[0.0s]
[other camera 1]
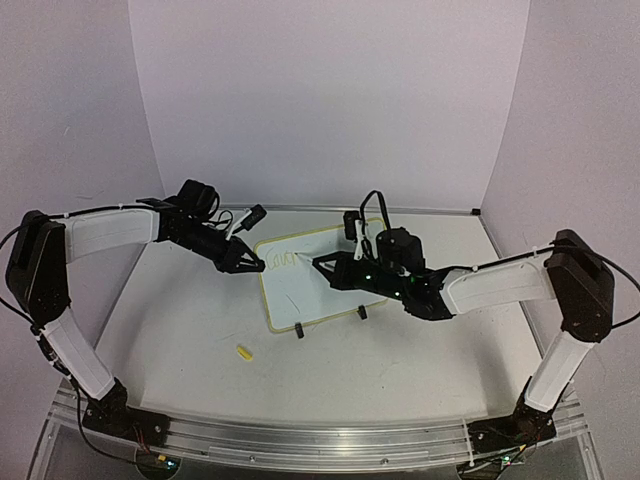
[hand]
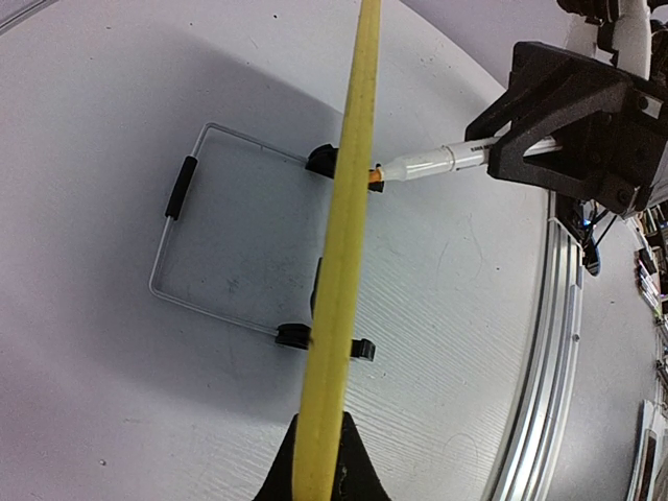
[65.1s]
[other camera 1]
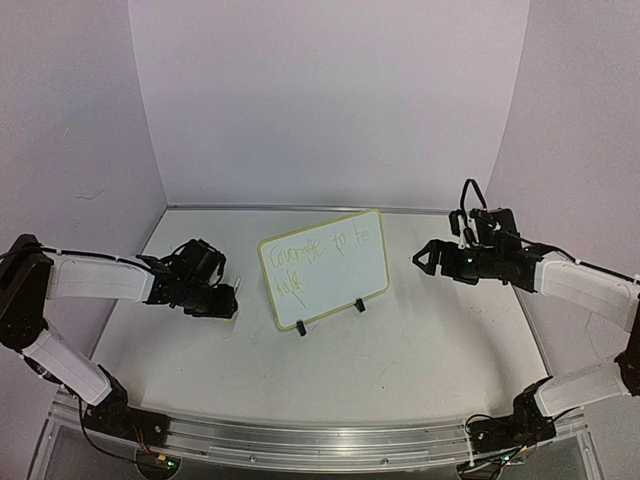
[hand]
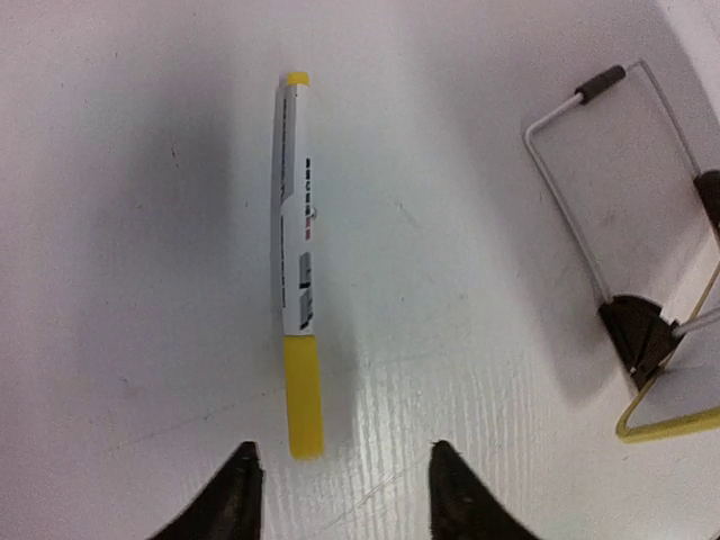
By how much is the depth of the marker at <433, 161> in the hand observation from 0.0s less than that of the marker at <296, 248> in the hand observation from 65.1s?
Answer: 1.2 in
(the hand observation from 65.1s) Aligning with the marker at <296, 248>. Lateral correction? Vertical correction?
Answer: Left 0.8 in, up 1.1 in
